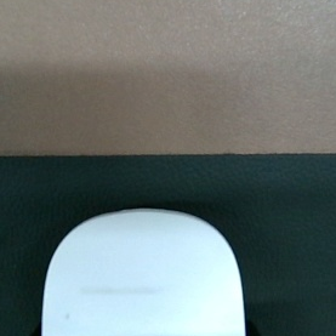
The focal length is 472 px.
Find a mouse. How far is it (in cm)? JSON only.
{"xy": [146, 321], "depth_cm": 13.0}
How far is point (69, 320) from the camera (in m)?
0.129
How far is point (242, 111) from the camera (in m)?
0.146
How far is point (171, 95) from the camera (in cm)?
14.3
